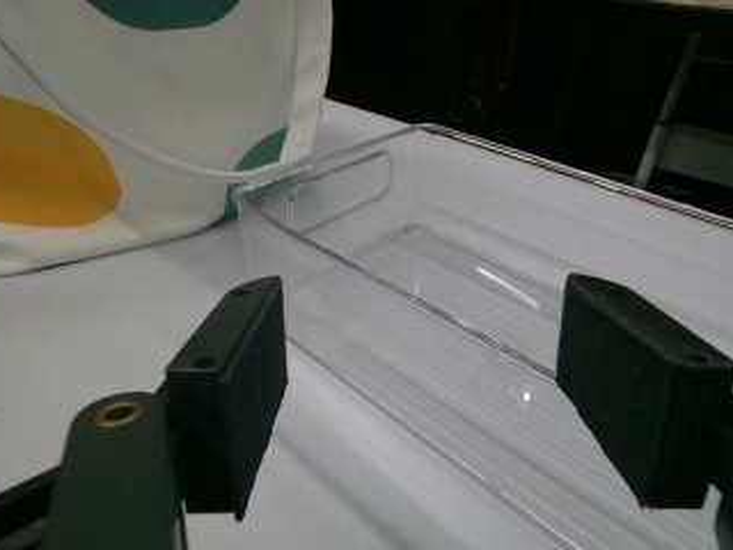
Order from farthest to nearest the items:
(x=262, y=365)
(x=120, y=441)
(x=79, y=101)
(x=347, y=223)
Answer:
(x=347, y=223) > (x=79, y=101) > (x=262, y=365) > (x=120, y=441)

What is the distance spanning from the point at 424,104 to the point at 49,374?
5.452ft

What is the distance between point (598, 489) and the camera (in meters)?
0.20

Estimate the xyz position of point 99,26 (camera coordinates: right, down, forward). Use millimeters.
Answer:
(-132, -123, 248)

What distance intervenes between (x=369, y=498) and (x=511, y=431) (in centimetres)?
7.4

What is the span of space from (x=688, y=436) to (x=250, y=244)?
21.5cm

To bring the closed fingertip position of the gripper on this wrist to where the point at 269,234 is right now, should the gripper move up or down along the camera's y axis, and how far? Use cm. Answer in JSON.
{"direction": "up", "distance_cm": 2.5}

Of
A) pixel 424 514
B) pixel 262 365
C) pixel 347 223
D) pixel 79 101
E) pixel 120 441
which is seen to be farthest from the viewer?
pixel 347 223

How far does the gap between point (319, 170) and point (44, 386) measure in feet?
0.57

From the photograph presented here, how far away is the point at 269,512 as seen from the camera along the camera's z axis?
0.643 ft

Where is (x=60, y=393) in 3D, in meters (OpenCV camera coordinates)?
(-0.145, 0.056, 0.240)

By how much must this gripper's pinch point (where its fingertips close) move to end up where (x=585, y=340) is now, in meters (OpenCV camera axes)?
(0.028, 0.005, -0.023)

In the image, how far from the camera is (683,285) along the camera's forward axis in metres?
0.33

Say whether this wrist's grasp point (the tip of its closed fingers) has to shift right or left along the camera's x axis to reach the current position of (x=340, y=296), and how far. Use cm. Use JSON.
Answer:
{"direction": "left", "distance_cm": 2.4}

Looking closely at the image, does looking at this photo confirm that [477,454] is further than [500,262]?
No

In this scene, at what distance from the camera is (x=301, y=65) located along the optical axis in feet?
1.00

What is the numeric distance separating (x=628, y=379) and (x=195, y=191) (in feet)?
1.01

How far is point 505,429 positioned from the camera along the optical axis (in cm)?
23.0

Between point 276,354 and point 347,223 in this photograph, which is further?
point 347,223

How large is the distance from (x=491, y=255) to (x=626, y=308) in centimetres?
27.4

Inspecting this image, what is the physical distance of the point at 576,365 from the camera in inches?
3.62

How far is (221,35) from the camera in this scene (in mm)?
274

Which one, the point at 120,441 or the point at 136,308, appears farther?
the point at 136,308

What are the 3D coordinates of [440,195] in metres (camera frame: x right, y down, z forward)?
(0.063, -0.066, 0.416)

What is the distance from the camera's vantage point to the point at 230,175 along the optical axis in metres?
0.32

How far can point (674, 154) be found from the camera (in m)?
1.49

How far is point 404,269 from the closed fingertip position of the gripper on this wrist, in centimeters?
22.4
